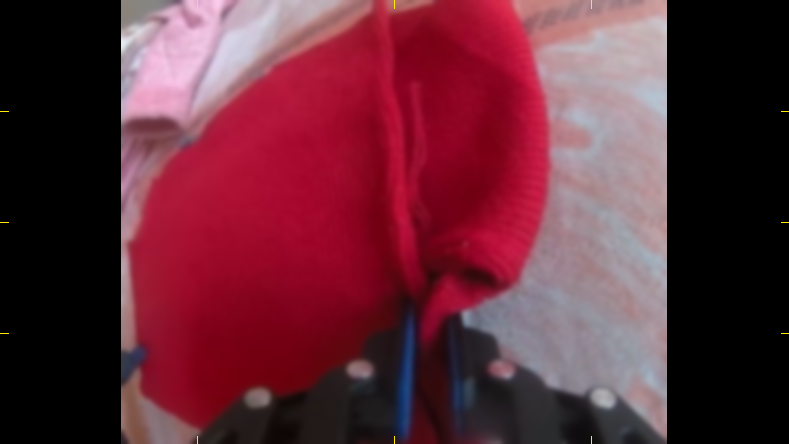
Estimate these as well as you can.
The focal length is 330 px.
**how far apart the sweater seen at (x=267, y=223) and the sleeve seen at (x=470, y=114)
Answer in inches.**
distance from the sweater seen at (x=267, y=223) to the sleeve seen at (x=470, y=114) is roughly 5 in

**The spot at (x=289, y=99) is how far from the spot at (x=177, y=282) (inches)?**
From the spot at (x=177, y=282) to the spot at (x=289, y=99) it is 7 in.

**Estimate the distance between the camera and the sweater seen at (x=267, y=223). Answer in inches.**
The camera is separated from the sweater seen at (x=267, y=223) by 7 in.

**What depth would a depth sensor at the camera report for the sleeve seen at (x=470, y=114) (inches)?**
The scene depth at the sleeve seen at (x=470, y=114) is 5 in.

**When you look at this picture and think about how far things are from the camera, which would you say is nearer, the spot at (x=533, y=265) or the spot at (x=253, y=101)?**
Looking at the spot at (x=533, y=265) and the spot at (x=253, y=101), what sits nearer the lens is the spot at (x=533, y=265).

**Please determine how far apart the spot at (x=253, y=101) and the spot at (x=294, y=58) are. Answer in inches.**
A string stretched from the spot at (x=253, y=101) to the spot at (x=294, y=58) would measure 2 in.

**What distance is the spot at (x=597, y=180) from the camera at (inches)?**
The spot at (x=597, y=180) lies at roughly 4 in from the camera.

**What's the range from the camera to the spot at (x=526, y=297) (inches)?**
Relative to the camera, the spot at (x=526, y=297) sits at a depth of 4 in.

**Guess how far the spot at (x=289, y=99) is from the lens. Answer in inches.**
The image puts the spot at (x=289, y=99) at a depth of 8 in.

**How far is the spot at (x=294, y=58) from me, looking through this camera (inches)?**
The spot at (x=294, y=58) is at a depth of 9 in.

